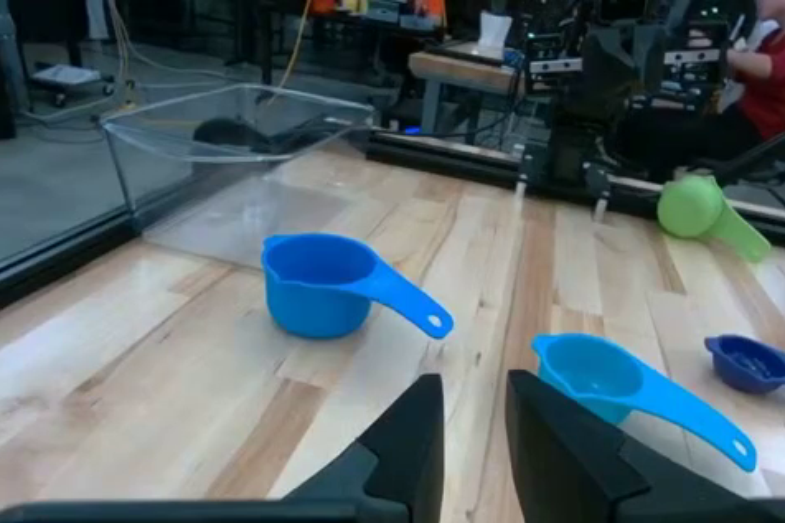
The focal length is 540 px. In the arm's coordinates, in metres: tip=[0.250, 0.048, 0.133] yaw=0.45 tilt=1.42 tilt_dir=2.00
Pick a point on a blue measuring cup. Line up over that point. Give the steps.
Blue measuring cup: at (589, 368)
Where the gripper would land: below the image
Error right in the image ≈ 0.121 m
Error up in the image ≈ 0.206 m
Image right, in the arm's axes = (cos(yaw), sin(yaw)) = (cos(0.45), sin(0.45)) = (0.900, 0.435)
Image up, in the arm's axes = (-sin(yaw), cos(yaw)) = (-0.435, 0.900)
Move = error right × image right + error up × image up = 0.121 × (0.900, 0.435) + 0.206 × (-0.435, 0.900) = (0.019, 0.238) m
Target = tip + move = (0.250, 0.048) + (0.019, 0.238) = (0.269, 0.286) m
Distance to move = √(0.019² + 0.238²) = 0.239 m
Already lined up (within 0.02 m)? 0.239 ≥ 0.02, so no
